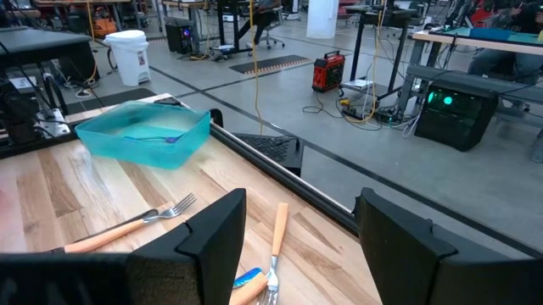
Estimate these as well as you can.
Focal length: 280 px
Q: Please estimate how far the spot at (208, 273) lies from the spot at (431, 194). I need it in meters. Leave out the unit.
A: 2.12
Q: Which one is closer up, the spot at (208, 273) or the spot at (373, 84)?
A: spot at (208, 273)
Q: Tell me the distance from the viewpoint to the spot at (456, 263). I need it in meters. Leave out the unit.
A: 0.05
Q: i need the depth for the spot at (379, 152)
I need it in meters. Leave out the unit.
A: 2.34
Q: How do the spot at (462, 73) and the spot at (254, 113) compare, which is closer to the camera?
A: spot at (462, 73)
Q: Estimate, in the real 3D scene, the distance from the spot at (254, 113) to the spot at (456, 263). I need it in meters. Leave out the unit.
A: 2.95
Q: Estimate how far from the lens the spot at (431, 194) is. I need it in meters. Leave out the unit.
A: 1.87
